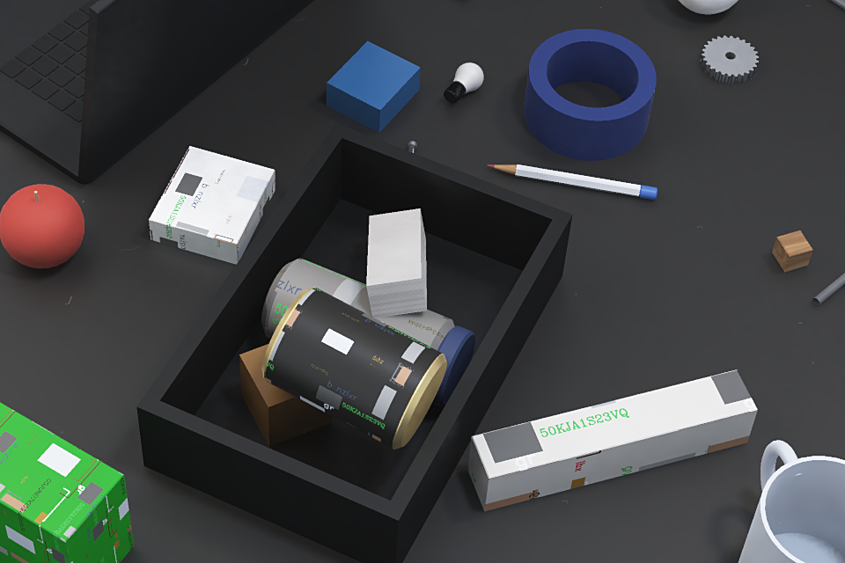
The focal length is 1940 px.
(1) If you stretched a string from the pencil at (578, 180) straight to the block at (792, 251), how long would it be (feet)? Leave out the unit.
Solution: 0.6
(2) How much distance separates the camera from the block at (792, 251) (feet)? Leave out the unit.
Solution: 5.0
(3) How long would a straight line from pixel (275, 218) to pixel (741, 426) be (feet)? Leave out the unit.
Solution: 1.2
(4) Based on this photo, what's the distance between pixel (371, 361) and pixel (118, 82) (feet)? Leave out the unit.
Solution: 1.1
